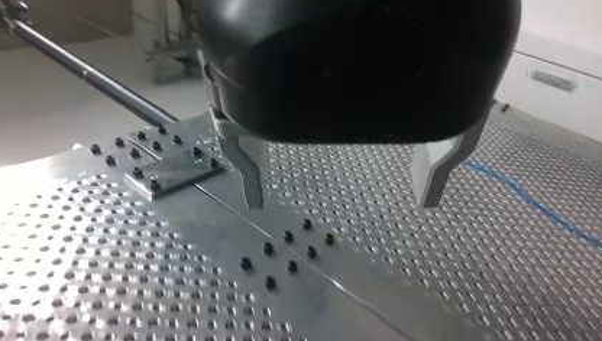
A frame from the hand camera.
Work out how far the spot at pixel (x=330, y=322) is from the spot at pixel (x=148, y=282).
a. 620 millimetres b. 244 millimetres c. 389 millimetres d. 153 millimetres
d

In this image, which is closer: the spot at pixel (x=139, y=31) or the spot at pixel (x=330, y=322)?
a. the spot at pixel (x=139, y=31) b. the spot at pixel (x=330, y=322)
b

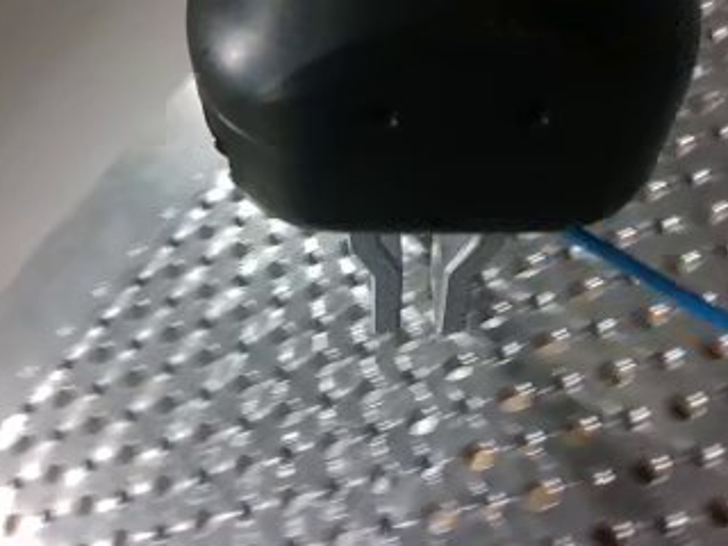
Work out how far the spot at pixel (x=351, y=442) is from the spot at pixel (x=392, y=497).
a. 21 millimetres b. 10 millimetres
a

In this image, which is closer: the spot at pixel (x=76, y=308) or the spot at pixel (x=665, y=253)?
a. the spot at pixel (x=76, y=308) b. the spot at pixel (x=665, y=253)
b

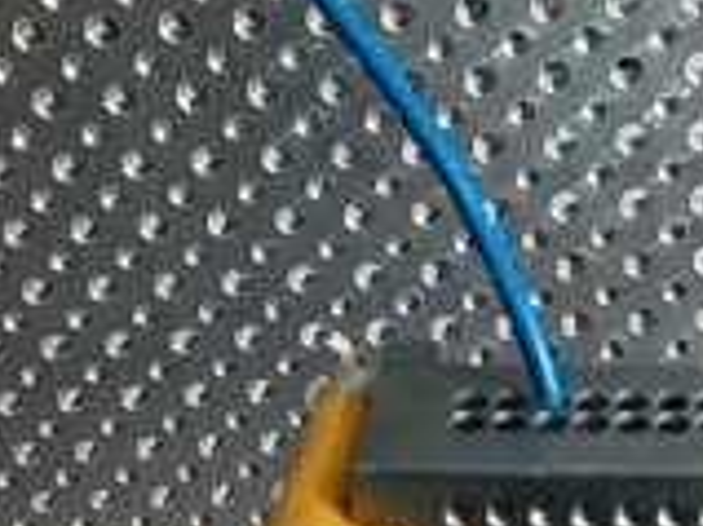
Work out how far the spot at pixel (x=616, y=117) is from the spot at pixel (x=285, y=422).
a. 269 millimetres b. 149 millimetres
b

